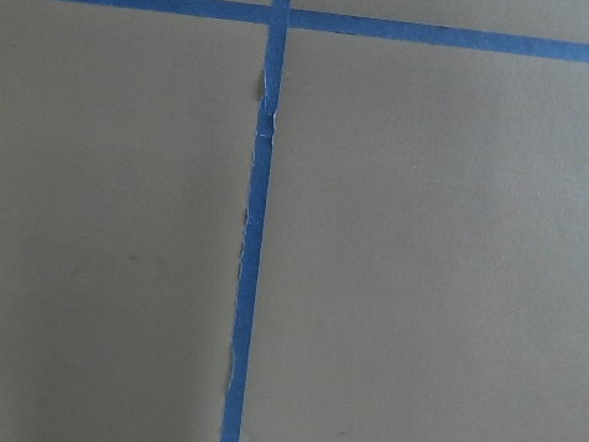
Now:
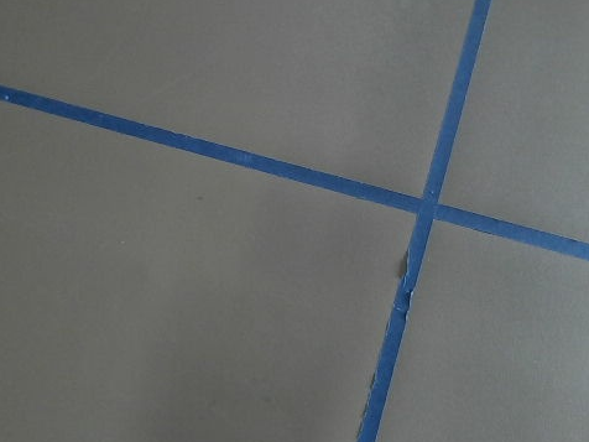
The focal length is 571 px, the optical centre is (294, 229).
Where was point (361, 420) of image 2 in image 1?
[240, 259]
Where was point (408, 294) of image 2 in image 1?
[271, 116]
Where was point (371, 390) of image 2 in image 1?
[246, 227]
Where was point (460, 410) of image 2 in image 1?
[343, 230]
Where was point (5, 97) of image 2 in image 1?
out of view
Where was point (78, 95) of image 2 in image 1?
out of view
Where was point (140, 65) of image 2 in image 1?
out of view
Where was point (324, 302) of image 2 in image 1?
[179, 142]
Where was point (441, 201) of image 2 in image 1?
[293, 5]
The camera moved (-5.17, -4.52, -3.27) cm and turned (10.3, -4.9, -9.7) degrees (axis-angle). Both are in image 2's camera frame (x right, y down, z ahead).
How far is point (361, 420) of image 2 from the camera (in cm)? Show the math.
In image 1: (240, 259)
Lens distortion: small
Without the rotation = (240, 259) rotated by (-10.3, 4.9, 9.7) degrees = (275, 358)
Disparity in x = 275 - 361 = -86 px
Pixels from centre = 275 - 294 = -19 px
Depth = (focal length · move right - pixels from centre · move ahead) / disparity = (571 · (-5.17) - (-19) · (-3.27)) / (-86) = (-2952.07 - 62.13) / (-86) = -3014.2 / (-86) = 35.0 cm
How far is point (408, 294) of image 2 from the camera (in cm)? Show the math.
In image 1: (271, 116)
Lens distortion: small
Without the rotation = (271, 116) rotated by (-10.3, 4.9, 9.7) degrees = (330, 221)
Disparity in x = 330 - 408 = -78 px
Pixels from centre = 330 - 294 = 36 px
Depth = (focal length · move right - pixels from centre · move ahead) / disparity = (571 · (-5.17) - 36 · (-3.27)) / (-78) = (-2952.07 - (-117.72)) / (-78) = -2834.35 / (-78) = 36.3 cm
